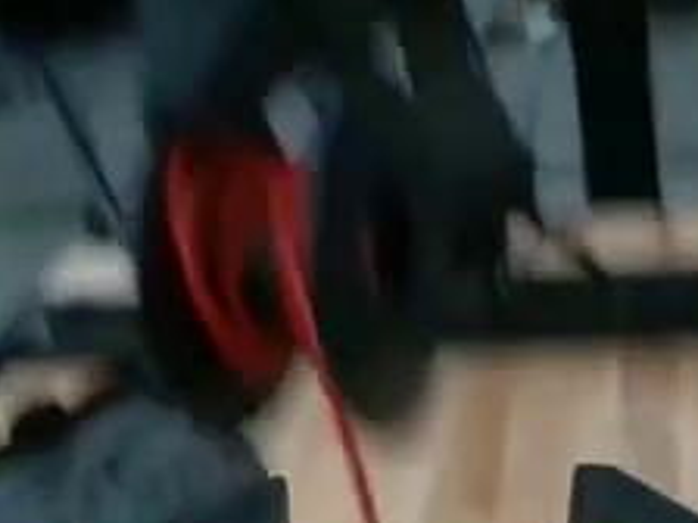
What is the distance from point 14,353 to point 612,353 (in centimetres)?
45.8

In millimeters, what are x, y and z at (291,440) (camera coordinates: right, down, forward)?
(-37, 116, 645)

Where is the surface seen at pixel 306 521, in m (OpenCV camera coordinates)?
(-0.024, 0.149, 0.569)

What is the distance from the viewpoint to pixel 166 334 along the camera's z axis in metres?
0.184

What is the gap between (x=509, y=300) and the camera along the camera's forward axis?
698 mm

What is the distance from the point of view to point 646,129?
3.383 feet

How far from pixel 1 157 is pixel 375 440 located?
3.566m

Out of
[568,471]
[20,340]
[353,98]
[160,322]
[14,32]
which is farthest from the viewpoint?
[20,340]

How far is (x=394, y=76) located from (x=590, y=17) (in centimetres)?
83.6

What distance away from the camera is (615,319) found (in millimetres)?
650

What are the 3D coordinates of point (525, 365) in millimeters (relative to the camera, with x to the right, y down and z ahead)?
(116, 70, 663)

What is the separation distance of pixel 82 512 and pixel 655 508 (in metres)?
0.545

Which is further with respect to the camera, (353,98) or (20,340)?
(20,340)

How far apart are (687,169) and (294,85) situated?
2552 millimetres

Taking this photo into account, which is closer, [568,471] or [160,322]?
[160,322]

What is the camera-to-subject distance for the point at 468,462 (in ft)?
1.928

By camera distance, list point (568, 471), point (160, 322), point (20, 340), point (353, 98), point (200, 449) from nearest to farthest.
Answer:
point (160, 322), point (353, 98), point (568, 471), point (200, 449), point (20, 340)

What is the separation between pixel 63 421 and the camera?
2.283ft

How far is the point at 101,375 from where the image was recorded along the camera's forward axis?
2.448ft

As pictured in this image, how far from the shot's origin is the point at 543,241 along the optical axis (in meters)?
0.762

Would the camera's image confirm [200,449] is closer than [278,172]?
No

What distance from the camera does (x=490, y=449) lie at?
1.944 feet

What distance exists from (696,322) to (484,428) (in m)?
0.153
